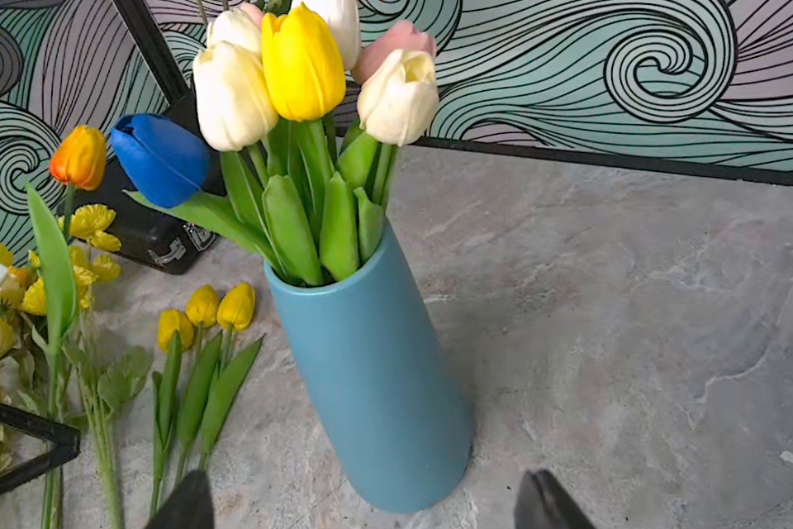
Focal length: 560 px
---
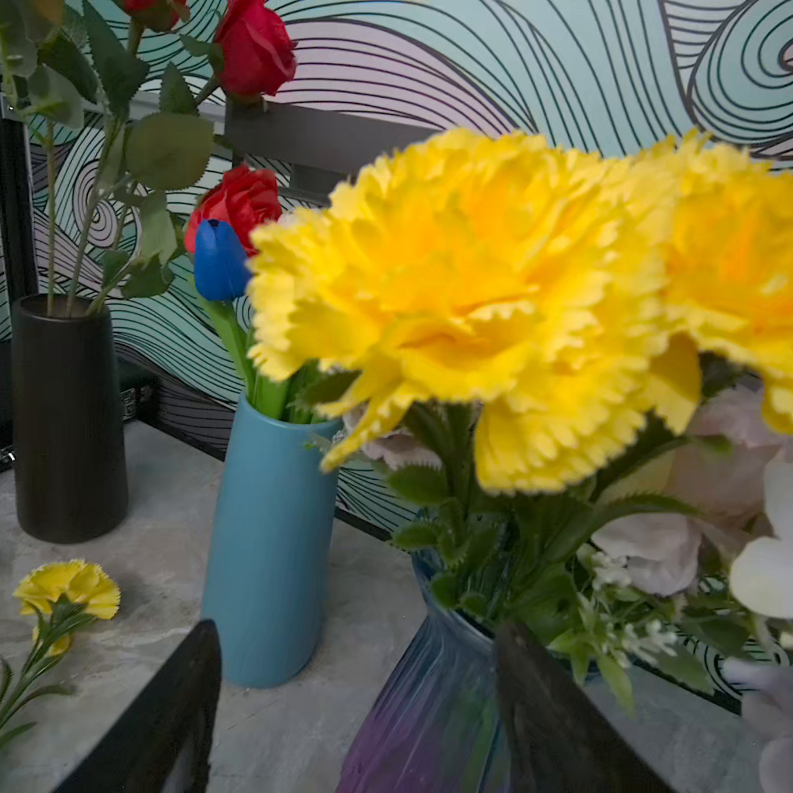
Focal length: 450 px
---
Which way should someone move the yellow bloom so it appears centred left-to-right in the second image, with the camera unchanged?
right

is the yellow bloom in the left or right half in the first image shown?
left

